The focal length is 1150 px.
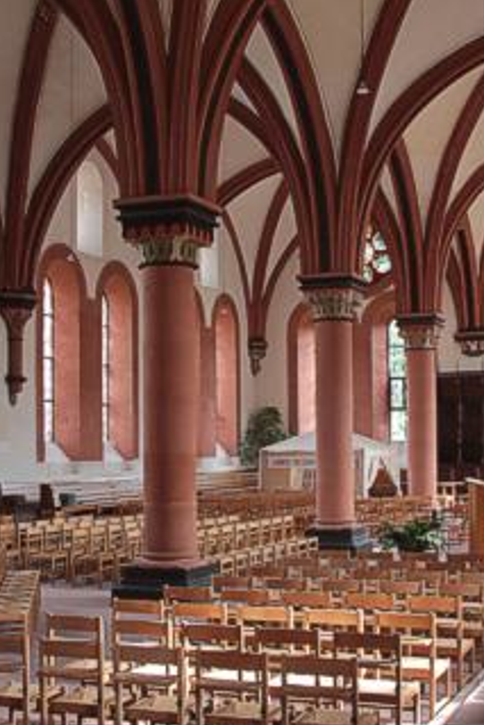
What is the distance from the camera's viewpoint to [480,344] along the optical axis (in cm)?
3503

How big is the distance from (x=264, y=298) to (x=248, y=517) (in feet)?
53.4

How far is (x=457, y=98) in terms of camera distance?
978 inches

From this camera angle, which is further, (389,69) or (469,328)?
(469,328)

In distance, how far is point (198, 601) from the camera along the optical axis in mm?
11152

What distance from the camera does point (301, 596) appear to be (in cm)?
997

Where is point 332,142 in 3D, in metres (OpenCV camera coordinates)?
(1.60, -3.87, 20.23)

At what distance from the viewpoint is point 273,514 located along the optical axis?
22933 mm

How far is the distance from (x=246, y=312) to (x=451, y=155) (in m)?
13.1

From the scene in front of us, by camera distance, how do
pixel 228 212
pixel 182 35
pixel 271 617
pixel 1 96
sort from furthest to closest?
pixel 228 212
pixel 1 96
pixel 182 35
pixel 271 617

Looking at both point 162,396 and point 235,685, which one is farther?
point 162,396

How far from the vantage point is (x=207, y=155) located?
15.3 metres

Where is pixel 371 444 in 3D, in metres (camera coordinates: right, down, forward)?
(3.35, 2.12, 29.60)

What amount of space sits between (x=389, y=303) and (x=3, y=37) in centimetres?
1793

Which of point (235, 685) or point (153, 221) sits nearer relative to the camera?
point (235, 685)

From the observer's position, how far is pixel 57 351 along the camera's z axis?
28755 millimetres

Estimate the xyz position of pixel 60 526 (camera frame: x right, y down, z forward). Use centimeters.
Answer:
(-299, 269, 1889)

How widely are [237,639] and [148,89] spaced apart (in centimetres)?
858

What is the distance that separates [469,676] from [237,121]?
18974 mm

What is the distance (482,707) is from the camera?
27.3ft

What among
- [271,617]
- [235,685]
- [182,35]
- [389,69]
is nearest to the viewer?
[235,685]

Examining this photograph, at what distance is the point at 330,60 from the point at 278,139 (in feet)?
6.14

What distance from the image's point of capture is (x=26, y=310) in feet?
84.5
